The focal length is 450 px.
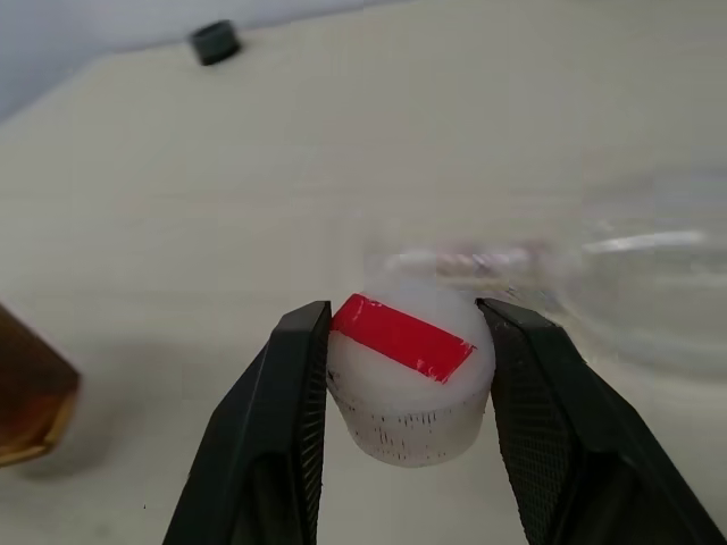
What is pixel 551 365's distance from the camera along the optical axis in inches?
2.66

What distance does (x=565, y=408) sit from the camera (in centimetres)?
6.2

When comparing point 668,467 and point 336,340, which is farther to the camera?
point 336,340

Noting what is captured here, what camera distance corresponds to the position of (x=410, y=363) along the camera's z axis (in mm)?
80

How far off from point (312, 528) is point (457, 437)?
32 millimetres

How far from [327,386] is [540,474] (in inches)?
1.59

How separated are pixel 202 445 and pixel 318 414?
0.019m

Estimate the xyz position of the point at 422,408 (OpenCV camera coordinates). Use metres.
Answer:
(0.011, 0.023, 0.077)

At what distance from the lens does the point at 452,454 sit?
92 mm

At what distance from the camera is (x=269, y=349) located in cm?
7.4

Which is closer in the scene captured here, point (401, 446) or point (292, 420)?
point (292, 420)

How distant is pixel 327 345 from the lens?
88 millimetres

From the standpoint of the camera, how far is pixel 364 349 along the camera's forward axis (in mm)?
84

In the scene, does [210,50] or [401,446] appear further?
[210,50]

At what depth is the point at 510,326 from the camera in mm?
79

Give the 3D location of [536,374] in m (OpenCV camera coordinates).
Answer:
(0.027, 0.015, 0.068)
